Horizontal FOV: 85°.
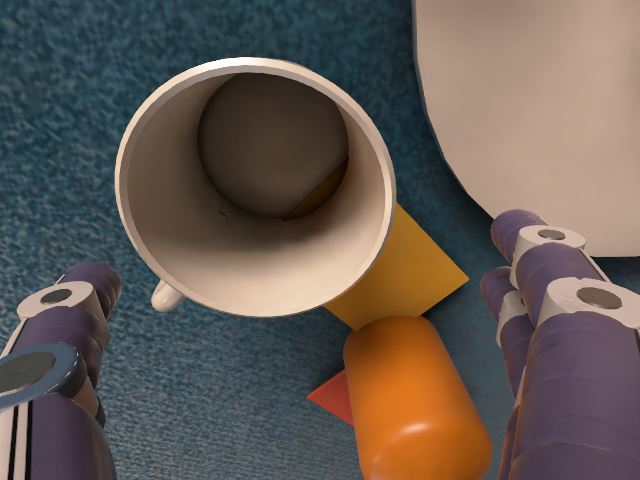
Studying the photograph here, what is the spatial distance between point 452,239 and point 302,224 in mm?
111

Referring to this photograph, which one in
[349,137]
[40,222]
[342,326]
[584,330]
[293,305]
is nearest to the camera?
[584,330]

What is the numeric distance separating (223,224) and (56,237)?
0.407 ft

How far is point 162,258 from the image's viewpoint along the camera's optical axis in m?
0.140

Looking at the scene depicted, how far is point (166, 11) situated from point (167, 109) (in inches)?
3.57

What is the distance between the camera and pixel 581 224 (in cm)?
22.2

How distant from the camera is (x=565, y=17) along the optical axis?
0.165 metres

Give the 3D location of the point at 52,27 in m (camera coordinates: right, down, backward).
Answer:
(-0.135, -0.107, -0.177)

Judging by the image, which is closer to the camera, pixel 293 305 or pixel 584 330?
pixel 584 330

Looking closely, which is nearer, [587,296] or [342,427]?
[587,296]

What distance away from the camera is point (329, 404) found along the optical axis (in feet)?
1.019

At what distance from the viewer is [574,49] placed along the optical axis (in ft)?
0.563

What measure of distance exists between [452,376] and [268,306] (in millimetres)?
143

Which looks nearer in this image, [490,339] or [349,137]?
[349,137]

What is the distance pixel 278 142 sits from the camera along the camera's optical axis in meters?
0.205

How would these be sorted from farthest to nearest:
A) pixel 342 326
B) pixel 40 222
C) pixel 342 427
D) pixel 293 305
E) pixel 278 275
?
1. pixel 342 427
2. pixel 342 326
3. pixel 40 222
4. pixel 278 275
5. pixel 293 305

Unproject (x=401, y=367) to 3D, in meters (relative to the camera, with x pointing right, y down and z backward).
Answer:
(0.052, 0.081, -0.224)

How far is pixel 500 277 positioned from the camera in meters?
0.125

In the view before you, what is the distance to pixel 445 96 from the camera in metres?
0.183

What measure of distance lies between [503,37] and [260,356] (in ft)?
0.878

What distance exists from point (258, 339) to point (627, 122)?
0.275 metres

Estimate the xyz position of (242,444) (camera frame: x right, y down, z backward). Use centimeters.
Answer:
(-7.6, 20.2, -34.7)

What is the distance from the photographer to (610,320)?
0.062 metres
